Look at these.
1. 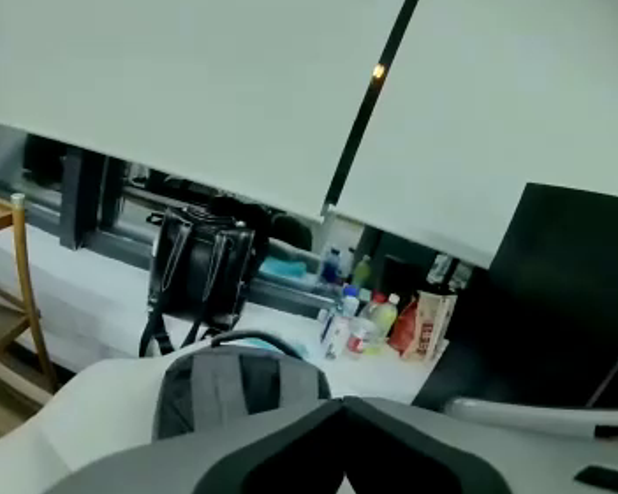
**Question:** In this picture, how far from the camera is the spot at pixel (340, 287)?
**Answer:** ~117.7 cm

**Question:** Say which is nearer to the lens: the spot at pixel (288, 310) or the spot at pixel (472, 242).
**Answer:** the spot at pixel (472, 242)

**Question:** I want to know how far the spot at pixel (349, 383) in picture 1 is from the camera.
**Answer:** ~65.4 cm

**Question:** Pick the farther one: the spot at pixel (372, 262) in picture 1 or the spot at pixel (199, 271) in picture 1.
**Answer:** the spot at pixel (372, 262) in picture 1

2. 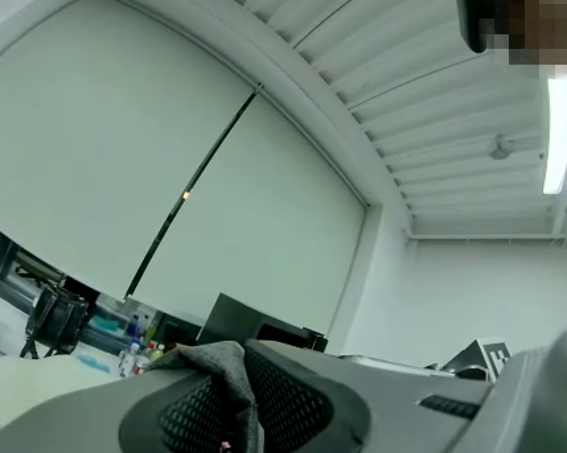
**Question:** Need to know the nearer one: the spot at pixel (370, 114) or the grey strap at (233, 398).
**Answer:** the grey strap at (233, 398)

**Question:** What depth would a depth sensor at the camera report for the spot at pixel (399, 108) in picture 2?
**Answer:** ~156.3 cm

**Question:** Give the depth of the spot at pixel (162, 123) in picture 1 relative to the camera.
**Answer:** ~65.5 cm

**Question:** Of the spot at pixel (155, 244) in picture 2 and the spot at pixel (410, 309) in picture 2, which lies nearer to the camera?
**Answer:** the spot at pixel (155, 244) in picture 2

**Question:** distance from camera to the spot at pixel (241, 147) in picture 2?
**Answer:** ~132.4 cm

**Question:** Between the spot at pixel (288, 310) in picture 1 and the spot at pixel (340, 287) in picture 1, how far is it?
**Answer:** ~34.5 cm

